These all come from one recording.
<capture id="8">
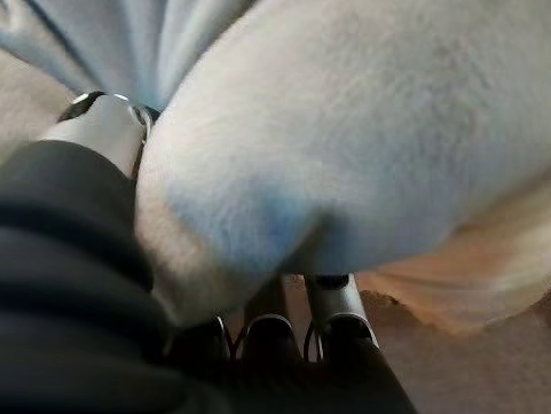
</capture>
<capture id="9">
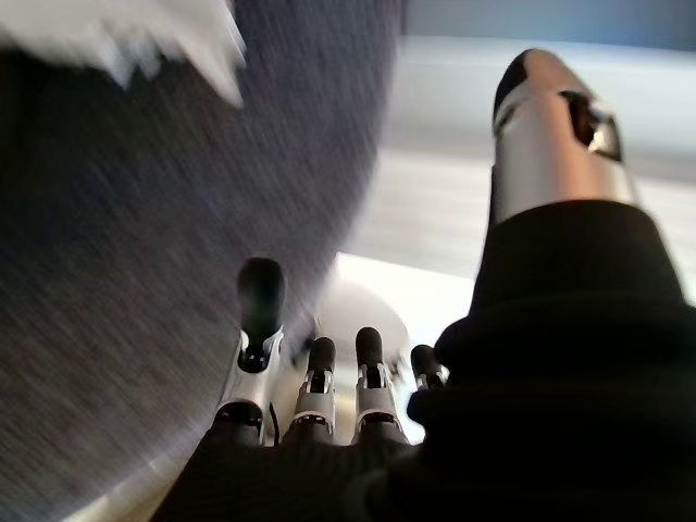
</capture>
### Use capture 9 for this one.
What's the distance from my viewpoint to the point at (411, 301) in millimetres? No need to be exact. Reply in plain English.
The camera is 1211mm from the point at (411, 301).

